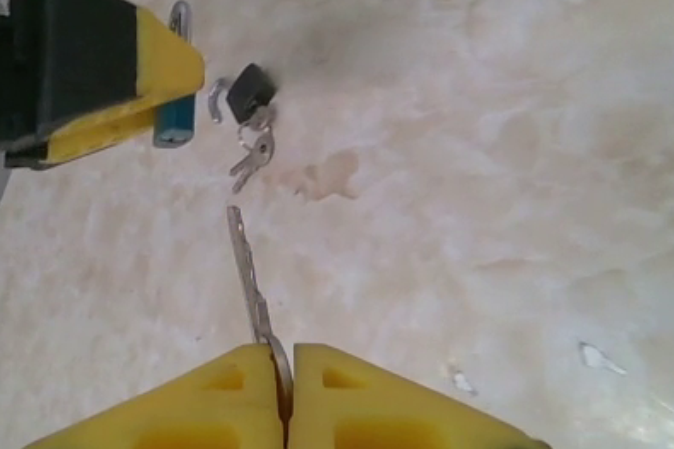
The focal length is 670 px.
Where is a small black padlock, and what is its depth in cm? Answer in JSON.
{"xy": [251, 91], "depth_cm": 41.8}
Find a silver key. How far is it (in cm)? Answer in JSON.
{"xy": [256, 159], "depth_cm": 40.7}
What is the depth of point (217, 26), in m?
0.511
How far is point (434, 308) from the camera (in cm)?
27.8
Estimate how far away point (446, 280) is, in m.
0.278
